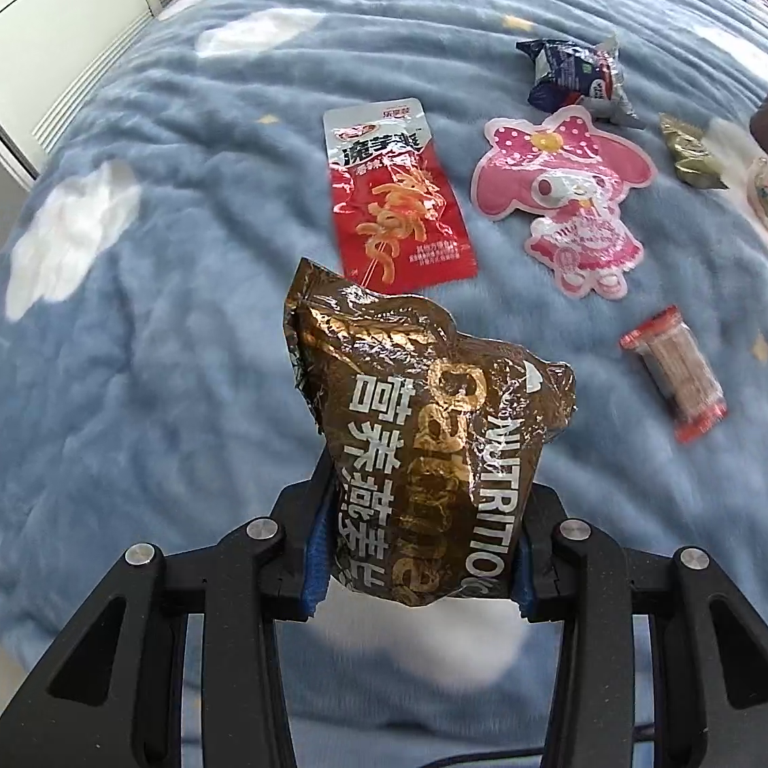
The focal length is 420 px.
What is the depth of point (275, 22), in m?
0.318
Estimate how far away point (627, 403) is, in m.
0.167
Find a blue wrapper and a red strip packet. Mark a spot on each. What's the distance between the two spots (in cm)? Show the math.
Blue wrapper: pixel (573, 72), depth ≈ 20.6 cm
Red strip packet: pixel (403, 238), depth ≈ 19.8 cm
Difference across the image ≈ 15.7 cm
Depth difference = 20.6 − 19.8 = 0.8 cm
Distance = √(difference across the image² + depth difference²) = √(15.7² + 0.8²) = 15.7 cm
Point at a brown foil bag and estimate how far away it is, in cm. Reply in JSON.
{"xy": [433, 419], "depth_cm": 8.1}
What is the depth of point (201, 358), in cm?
18.6
